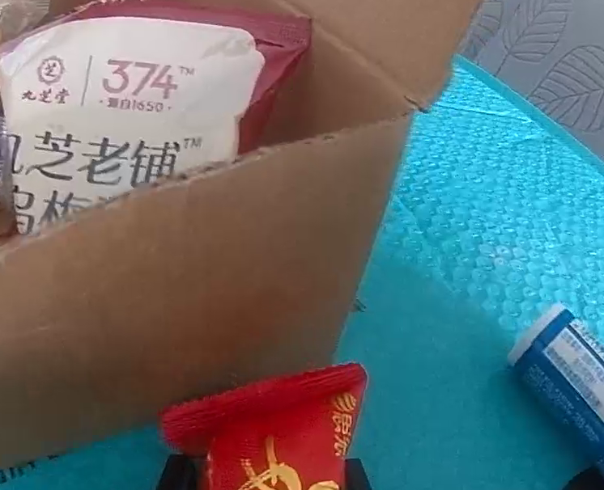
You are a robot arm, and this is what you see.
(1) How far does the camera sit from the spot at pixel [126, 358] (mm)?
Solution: It's roughly 96 mm from the lens.
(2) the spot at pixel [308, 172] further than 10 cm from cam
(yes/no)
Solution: No.
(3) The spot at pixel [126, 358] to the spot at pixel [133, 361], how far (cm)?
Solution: ~0.2 cm
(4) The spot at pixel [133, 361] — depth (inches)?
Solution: The depth is 3.8 in.
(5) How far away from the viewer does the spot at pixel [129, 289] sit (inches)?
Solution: Roughly 3.1 in.
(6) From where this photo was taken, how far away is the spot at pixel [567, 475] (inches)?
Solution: Maybe 5.2 in.
